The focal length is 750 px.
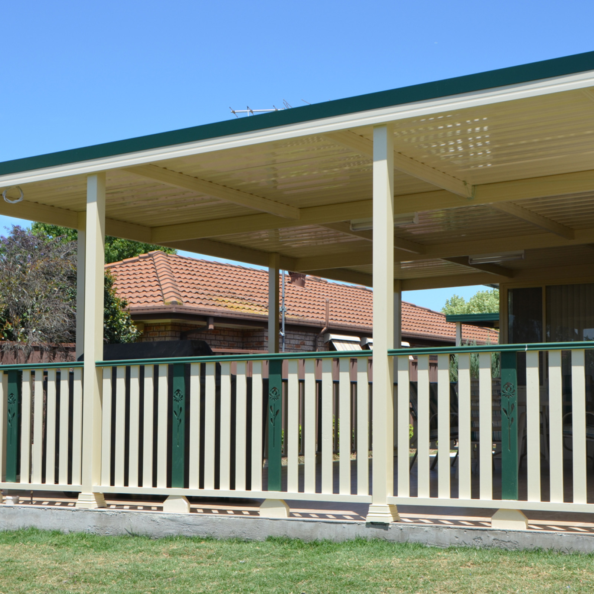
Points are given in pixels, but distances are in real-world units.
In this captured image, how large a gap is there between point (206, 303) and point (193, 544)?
11.4m

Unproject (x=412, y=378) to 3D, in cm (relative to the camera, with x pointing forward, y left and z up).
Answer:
(1364, -211, -149)

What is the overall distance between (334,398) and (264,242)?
3.13 meters

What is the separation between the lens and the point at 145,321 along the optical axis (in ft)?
52.9

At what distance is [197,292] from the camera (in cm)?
1727

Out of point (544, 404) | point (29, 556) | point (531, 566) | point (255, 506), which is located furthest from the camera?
point (544, 404)

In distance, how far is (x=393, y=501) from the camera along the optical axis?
5000 millimetres

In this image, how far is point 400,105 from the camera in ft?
16.3

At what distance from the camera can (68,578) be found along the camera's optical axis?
4629mm

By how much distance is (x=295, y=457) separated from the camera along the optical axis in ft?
17.5

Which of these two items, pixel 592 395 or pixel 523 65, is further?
pixel 592 395

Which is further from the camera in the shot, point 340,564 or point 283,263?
point 283,263

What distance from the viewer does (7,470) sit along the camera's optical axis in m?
6.41

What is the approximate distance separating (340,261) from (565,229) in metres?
3.19

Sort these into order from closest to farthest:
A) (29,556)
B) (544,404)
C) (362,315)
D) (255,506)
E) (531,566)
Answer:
(531,566) < (29,556) < (255,506) < (544,404) < (362,315)

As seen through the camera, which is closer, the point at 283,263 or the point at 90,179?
the point at 90,179

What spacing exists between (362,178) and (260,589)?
12.9 feet

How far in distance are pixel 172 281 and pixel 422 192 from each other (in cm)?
1095

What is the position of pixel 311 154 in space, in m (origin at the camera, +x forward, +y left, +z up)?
(6.09, -0.12, 1.16)

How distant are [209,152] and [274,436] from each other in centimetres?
219

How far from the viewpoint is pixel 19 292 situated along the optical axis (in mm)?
12406

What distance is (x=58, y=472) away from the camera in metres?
6.73

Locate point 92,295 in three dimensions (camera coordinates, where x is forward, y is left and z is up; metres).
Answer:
(6.12, 1.67, 0.01)
